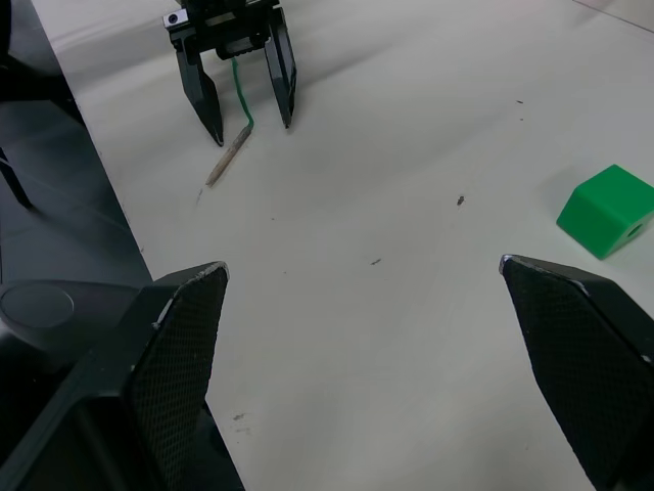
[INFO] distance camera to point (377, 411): 160mm
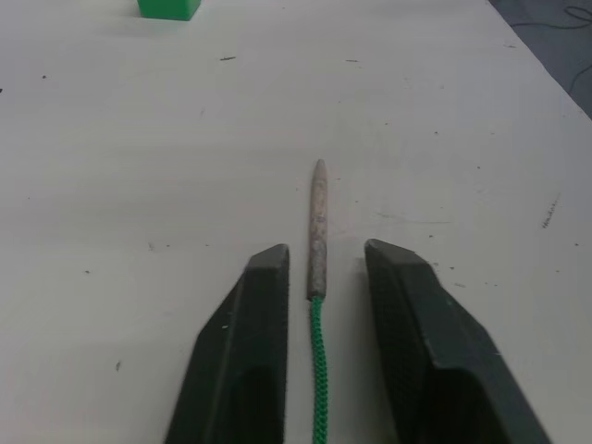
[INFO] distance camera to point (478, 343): 61mm
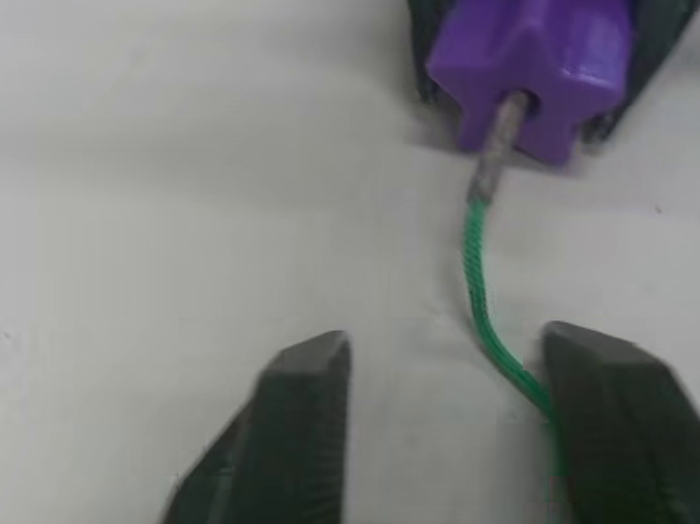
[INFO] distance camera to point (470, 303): 107mm
